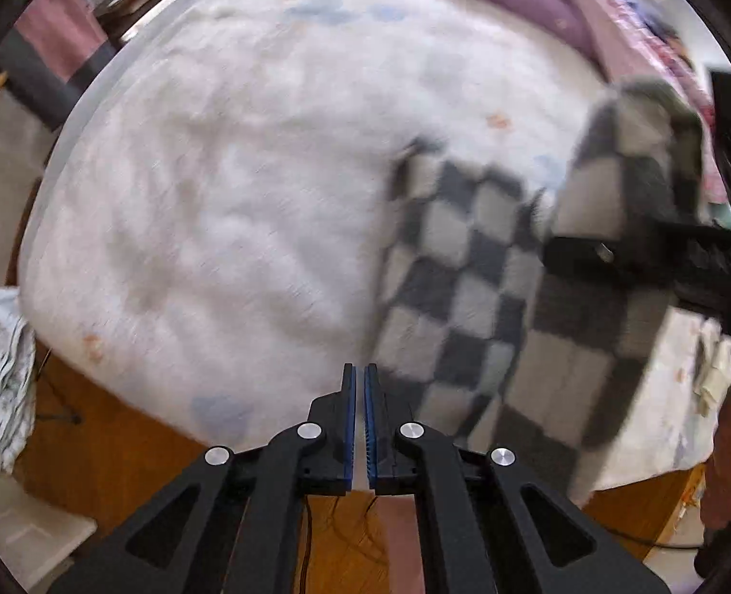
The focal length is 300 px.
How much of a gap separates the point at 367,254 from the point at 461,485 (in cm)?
23.1

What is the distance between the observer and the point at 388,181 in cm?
28.1

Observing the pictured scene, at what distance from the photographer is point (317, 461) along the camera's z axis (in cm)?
7.0

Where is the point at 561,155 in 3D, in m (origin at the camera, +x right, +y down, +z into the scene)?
(0.307, -0.221, 0.349)

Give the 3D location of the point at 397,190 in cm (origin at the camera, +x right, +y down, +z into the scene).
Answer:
(3.2, -10.5, 28.0)

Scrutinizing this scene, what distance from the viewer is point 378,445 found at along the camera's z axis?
0.076 meters

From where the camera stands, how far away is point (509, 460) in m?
0.064

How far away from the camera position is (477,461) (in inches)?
2.74

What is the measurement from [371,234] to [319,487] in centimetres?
23.5

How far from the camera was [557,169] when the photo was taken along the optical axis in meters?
0.341

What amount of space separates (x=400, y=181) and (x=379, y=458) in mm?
265

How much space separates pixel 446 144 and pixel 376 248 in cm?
15.5

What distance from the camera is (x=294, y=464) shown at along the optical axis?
6.3 cm

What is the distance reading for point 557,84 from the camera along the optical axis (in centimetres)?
38.8

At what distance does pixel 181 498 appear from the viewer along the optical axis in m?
0.048

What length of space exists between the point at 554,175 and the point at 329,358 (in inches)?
15.36

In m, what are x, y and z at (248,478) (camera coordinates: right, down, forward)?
(-0.030, 0.047, 0.061)
